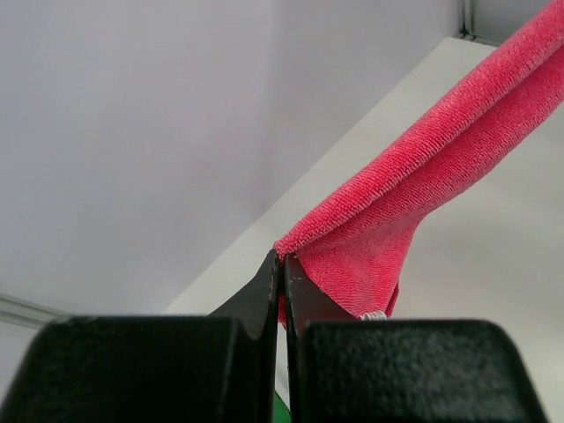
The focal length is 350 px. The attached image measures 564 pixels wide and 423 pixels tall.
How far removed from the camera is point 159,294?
0.831 metres

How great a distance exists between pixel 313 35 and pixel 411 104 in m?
0.317

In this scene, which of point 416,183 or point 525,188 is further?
point 525,188

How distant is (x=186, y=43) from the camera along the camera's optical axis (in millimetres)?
566

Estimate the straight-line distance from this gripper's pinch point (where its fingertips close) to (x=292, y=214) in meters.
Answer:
0.687

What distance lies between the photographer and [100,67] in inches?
20.30

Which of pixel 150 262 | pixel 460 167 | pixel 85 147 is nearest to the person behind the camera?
pixel 460 167

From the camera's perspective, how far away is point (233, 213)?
82.6 centimetres

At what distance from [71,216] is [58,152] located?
0.122m

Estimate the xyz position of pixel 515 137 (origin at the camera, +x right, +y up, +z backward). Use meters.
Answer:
(0.092, 0.031, -0.137)

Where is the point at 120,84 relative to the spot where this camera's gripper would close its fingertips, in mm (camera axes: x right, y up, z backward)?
(-260, 225, -394)

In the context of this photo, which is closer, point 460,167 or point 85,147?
point 460,167

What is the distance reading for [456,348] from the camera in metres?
0.033

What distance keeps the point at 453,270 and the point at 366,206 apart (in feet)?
1.847

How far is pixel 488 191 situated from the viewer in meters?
0.664

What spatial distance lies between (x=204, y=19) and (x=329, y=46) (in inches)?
11.08

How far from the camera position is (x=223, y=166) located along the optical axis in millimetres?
737

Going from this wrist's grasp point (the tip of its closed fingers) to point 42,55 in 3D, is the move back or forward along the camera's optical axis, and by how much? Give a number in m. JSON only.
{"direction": "forward", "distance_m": 0.322}

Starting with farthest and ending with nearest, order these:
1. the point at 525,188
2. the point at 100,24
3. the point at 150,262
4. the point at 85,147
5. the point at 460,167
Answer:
1. the point at 150,262
2. the point at 525,188
3. the point at 85,147
4. the point at 100,24
5. the point at 460,167

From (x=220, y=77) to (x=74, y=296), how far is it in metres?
0.531

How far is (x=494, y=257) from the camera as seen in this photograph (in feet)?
1.972

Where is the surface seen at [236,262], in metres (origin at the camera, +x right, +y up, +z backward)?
(-0.117, -0.116, -0.836)

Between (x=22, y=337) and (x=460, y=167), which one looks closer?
(x=460, y=167)

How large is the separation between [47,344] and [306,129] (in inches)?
31.87

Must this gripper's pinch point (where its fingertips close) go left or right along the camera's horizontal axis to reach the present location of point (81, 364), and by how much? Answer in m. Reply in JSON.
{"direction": "left", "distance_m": 0.017}

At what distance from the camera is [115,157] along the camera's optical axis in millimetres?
599

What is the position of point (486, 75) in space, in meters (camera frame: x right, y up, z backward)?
(0.074, 0.051, -0.124)
